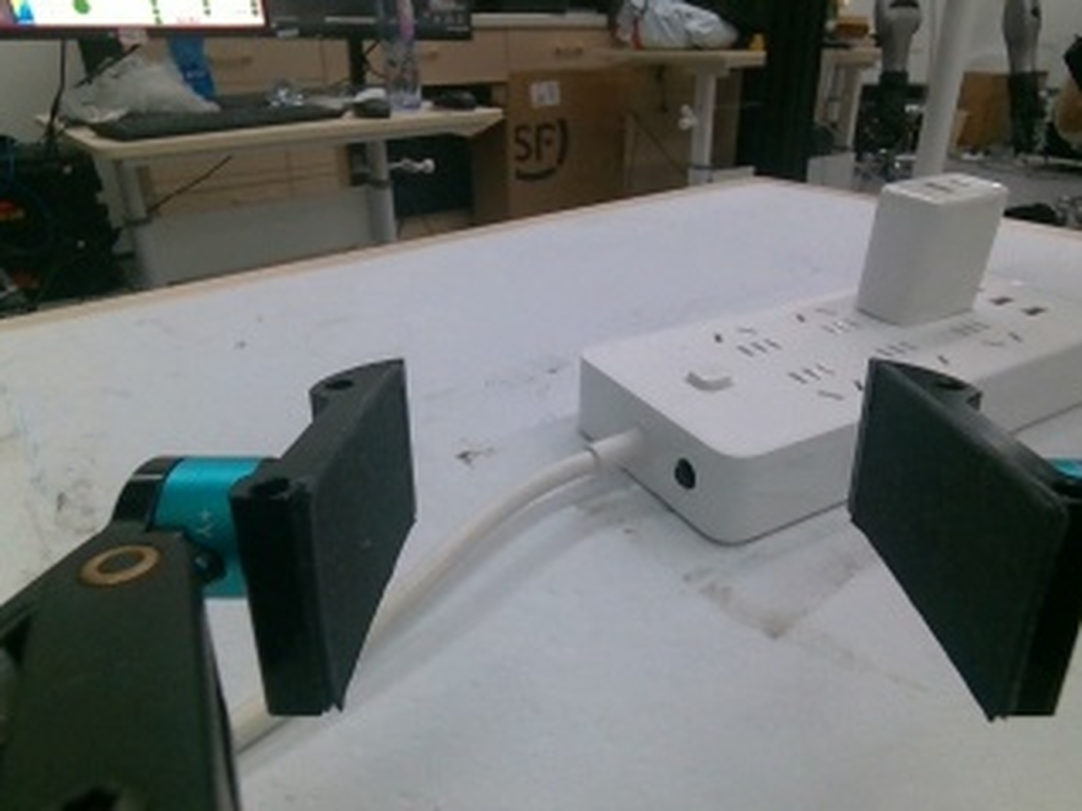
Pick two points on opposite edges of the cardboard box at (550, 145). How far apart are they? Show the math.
Real size ≈ 59.6 cm
Opposite edges: (472, 149), (621, 142)
Size in the image = √((621 − 472)² + (149 − 142)²) = 149 px
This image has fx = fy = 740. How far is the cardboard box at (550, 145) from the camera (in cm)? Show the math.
Depth = focal length × real size / size in the image = 740 × 59.6 / 149 = 296.0 cm
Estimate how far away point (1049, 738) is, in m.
0.151
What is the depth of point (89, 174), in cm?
239.2
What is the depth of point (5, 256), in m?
2.401
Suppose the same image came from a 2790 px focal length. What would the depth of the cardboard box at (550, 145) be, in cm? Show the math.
Depth = focal length × real size / size in the image = 2790 × 59.6 / 149 = 1116.0 cm
